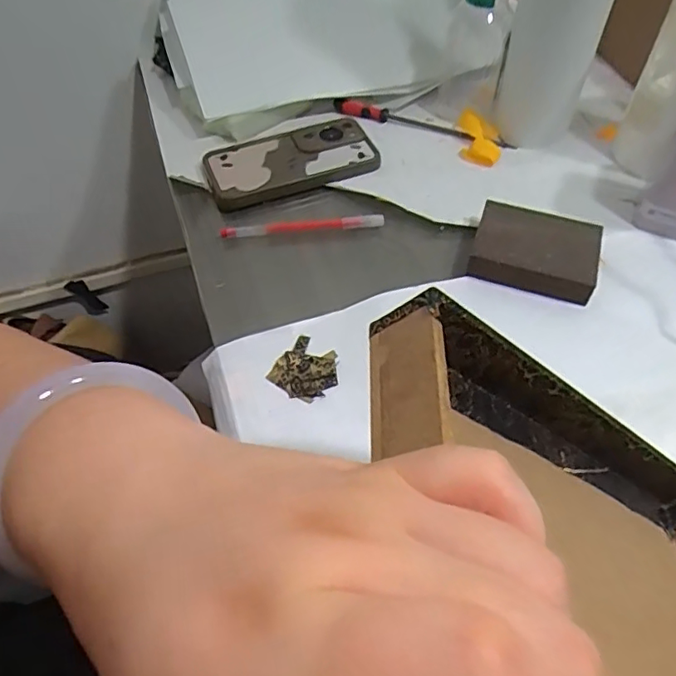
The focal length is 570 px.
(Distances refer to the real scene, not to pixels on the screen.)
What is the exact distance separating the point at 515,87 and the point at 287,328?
35.0cm

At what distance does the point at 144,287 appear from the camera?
3.241ft

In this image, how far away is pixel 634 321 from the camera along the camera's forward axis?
441 mm

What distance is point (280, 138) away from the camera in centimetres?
57.1

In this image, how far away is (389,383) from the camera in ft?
0.645

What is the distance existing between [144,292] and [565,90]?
0.732 meters

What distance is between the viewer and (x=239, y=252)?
510 millimetres

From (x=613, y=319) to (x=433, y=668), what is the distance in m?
0.413

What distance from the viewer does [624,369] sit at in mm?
414

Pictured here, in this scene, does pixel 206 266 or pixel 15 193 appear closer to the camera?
pixel 206 266

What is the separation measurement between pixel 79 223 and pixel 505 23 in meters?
0.644

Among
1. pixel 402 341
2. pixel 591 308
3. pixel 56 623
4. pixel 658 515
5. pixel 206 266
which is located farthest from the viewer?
pixel 206 266

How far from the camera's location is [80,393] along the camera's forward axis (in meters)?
0.212

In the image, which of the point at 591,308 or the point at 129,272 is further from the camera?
the point at 129,272

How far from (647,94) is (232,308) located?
421 millimetres

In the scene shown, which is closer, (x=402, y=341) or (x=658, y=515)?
(x=402, y=341)

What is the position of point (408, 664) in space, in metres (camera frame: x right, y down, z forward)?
(0.011, 0.051, 0.089)

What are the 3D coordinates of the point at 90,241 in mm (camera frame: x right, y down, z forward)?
(-388, -151, 890)

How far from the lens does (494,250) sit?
0.461m

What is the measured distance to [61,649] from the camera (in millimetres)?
380

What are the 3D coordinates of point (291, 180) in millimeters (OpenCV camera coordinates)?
(-44, -149, 539)

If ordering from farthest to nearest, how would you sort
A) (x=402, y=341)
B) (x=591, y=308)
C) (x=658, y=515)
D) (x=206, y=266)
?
(x=206, y=266) > (x=591, y=308) > (x=658, y=515) > (x=402, y=341)

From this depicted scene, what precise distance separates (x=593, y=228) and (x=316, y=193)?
249 mm
